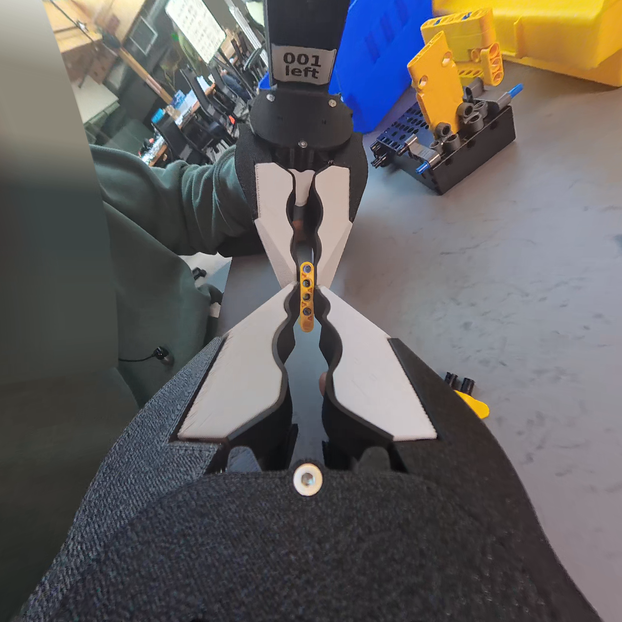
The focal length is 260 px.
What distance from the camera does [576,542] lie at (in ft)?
0.289

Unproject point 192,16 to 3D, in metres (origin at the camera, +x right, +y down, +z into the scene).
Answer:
(-0.747, -1.853, 1.641)

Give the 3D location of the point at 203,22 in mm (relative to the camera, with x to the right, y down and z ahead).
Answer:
(-684, -1830, 1657)

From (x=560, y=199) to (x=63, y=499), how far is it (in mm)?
368

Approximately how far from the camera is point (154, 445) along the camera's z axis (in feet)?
0.200

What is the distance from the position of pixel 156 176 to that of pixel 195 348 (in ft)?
0.801

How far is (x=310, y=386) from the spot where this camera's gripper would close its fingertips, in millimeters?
79

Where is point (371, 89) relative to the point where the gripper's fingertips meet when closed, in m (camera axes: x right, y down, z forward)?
(0.068, -0.234, 0.139)

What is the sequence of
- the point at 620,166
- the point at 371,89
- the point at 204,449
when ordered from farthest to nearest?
the point at 371,89 > the point at 620,166 > the point at 204,449

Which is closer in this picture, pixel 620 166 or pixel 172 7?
pixel 620 166

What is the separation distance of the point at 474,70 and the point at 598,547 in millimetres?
258

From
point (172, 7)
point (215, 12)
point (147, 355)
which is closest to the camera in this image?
point (147, 355)

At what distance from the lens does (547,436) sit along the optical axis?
104 millimetres

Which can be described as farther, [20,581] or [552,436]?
[20,581]

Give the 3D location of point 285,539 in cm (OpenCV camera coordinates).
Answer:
(-0.4, 3.8, 4.4)

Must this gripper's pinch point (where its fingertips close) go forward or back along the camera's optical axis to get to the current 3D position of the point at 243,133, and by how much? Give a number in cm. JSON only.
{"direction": "forward", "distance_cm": 2.7}

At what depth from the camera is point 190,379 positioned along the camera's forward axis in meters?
0.078

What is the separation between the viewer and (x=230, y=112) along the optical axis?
4.222m

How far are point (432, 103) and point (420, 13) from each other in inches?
8.42

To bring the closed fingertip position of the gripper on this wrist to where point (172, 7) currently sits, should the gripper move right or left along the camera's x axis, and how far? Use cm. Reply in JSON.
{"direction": "left", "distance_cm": 86.4}

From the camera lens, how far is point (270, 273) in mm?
308

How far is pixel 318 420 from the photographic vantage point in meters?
0.172

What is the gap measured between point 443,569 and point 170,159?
3.878 metres

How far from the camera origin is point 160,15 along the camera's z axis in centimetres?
444.4

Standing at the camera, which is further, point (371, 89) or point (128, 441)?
point (371, 89)

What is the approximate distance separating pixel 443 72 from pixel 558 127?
0.269ft

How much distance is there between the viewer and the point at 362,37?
0.856ft
